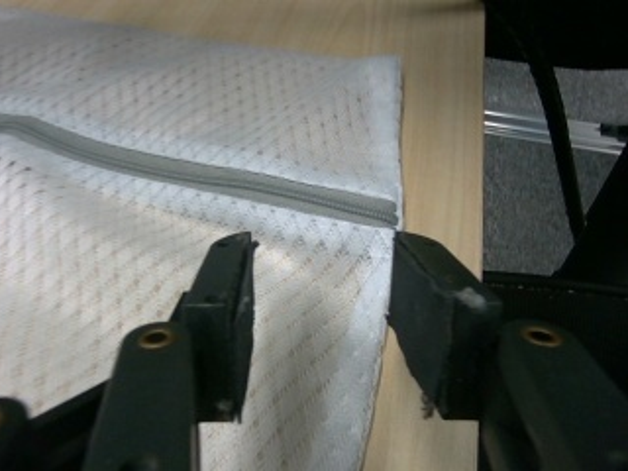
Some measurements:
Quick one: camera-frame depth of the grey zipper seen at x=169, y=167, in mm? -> It's 155 mm away.
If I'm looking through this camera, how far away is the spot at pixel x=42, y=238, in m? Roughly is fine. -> About 0.14 m.
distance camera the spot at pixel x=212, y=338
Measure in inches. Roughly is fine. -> 3 in.
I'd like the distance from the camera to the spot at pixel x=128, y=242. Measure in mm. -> 137 mm.
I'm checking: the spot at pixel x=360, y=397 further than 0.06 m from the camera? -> Yep
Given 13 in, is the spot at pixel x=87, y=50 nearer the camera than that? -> Yep
